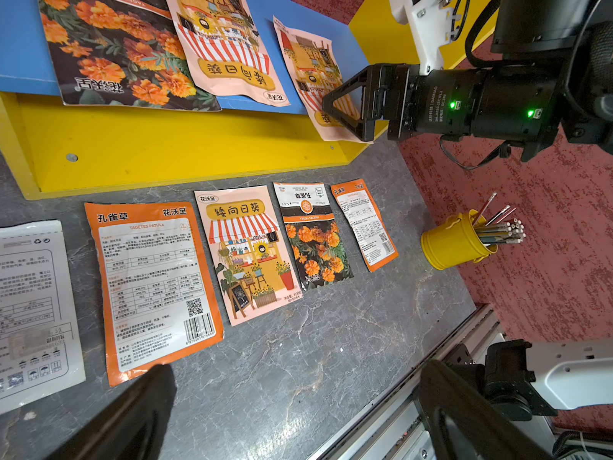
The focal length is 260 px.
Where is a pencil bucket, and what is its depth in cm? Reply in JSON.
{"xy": [451, 243], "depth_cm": 55.4}
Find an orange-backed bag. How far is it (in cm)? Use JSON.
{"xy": [159, 304], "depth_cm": 27.6}
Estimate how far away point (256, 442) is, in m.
0.278
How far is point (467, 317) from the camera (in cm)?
61.3
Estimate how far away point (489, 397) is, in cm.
36.2
